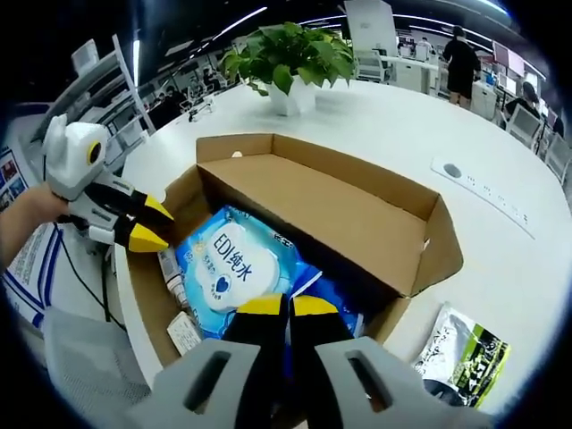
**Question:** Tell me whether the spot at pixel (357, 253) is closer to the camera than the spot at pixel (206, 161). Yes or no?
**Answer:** Yes

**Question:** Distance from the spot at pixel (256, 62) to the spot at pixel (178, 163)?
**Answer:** Around 37.5 centimetres

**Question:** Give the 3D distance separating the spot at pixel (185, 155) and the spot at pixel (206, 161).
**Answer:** Around 35.1 centimetres

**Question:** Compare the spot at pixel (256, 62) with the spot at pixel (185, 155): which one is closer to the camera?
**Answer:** The spot at pixel (256, 62)

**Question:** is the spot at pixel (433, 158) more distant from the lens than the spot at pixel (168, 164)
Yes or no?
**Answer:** No

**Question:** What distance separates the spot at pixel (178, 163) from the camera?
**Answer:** Around 50.6 centimetres

